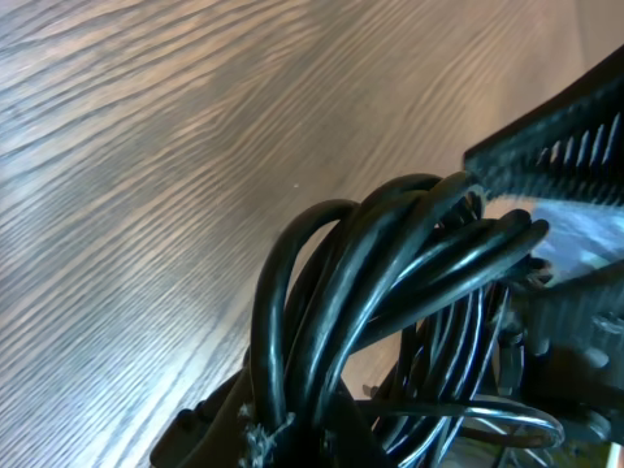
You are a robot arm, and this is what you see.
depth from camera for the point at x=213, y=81 About 0.237 m.
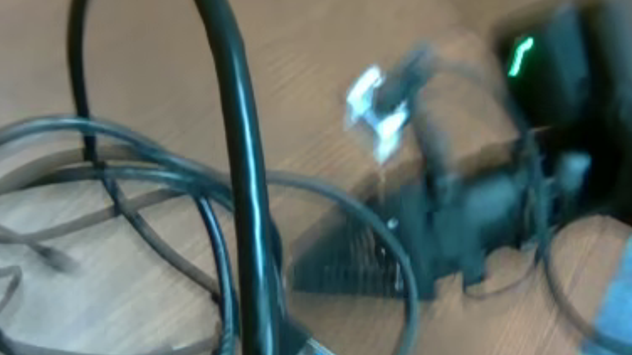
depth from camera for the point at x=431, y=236 About 0.303 m.
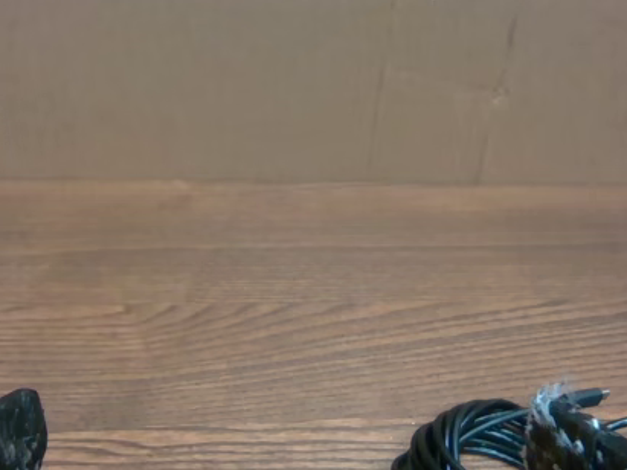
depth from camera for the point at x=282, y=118 About 0.593 m.
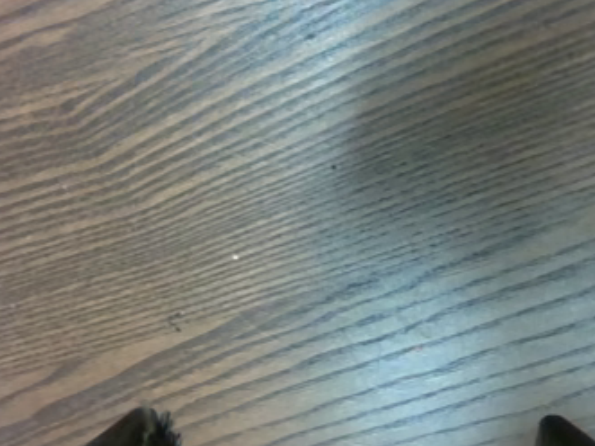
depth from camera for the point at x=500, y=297 About 0.195 m.
